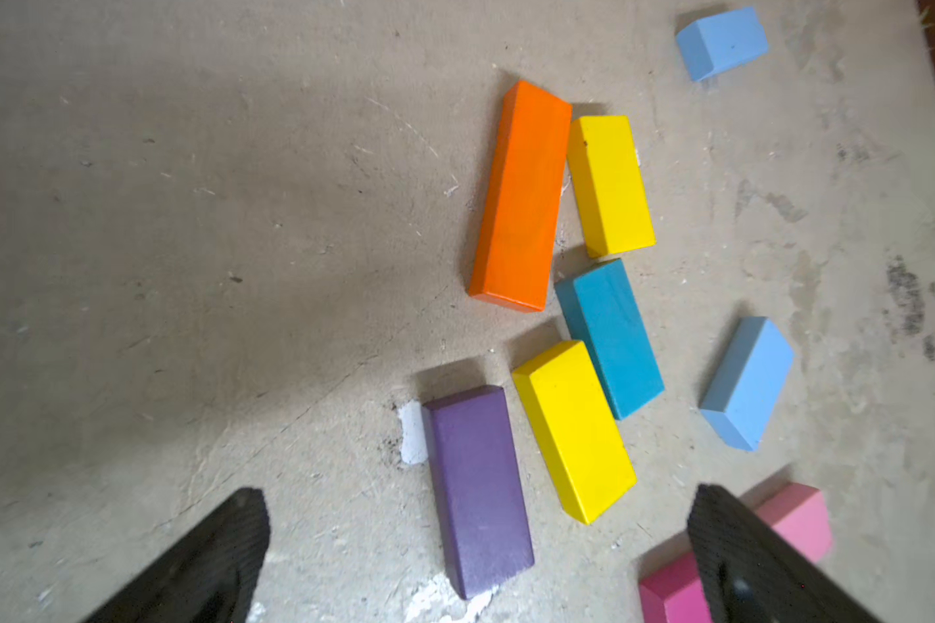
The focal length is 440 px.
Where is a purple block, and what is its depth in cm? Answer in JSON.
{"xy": [487, 545], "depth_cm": 15.3}
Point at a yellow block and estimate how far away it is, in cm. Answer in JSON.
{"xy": [557, 383], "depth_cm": 17.5}
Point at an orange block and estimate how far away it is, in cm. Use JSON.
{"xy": [527, 173], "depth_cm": 18.3}
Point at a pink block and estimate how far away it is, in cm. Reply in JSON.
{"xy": [794, 512], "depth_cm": 22.4}
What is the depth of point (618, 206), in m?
0.202
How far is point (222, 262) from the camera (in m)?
0.144
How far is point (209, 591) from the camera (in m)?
0.077
